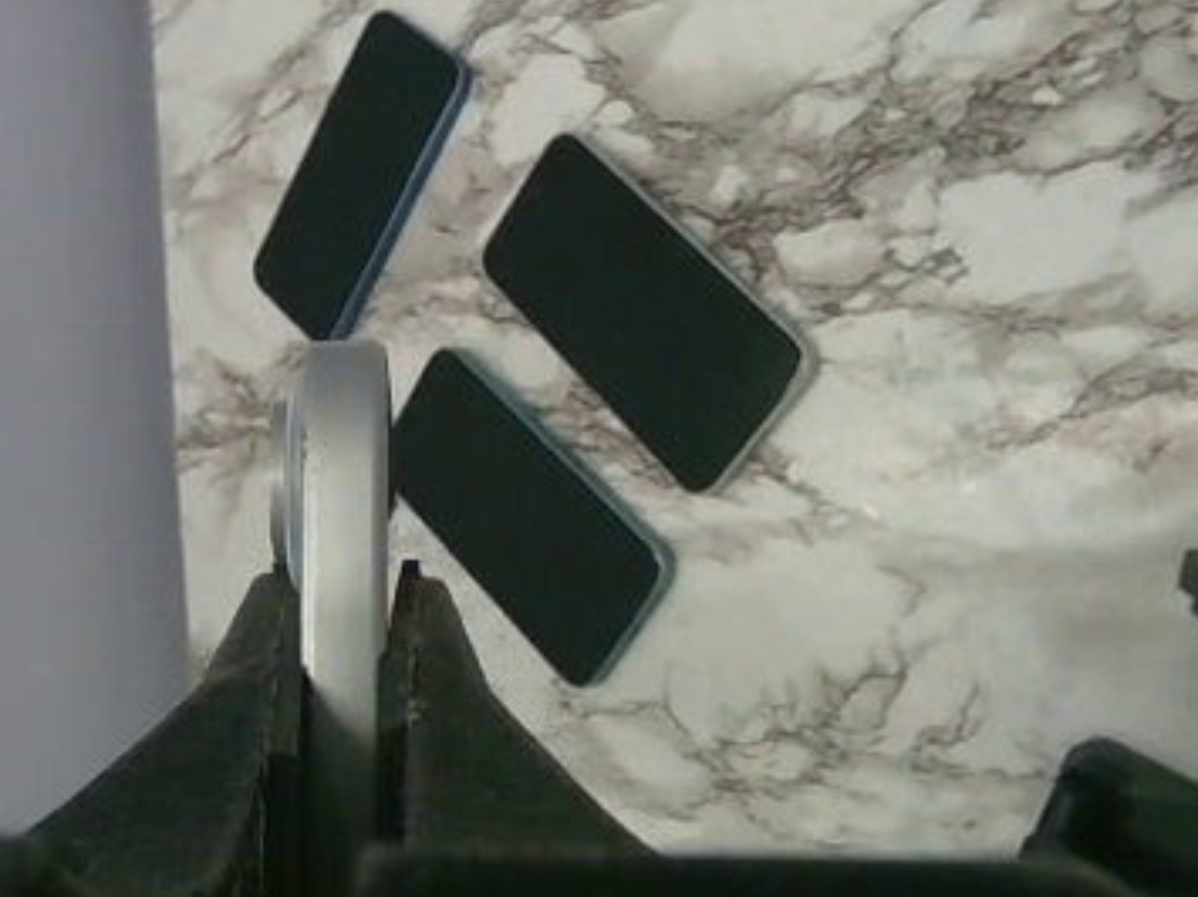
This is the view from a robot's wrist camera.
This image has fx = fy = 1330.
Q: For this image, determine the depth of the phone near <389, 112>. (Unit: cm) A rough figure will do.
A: Estimated at 60 centimeters.
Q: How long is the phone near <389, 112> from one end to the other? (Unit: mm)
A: Looks like 145 millimeters.
